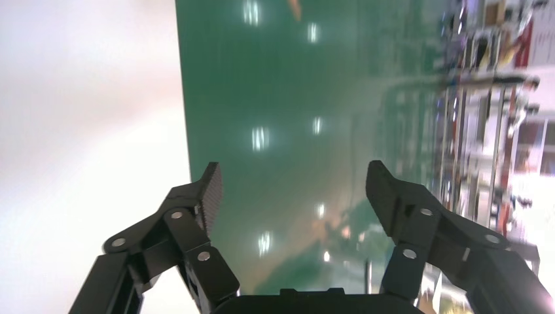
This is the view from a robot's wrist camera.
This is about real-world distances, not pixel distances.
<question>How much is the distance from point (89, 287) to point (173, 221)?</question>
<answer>around 3.1 cm</answer>
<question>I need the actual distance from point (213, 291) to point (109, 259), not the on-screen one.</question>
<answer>around 3.7 cm</answer>
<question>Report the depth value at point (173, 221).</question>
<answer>around 10.2 cm</answer>
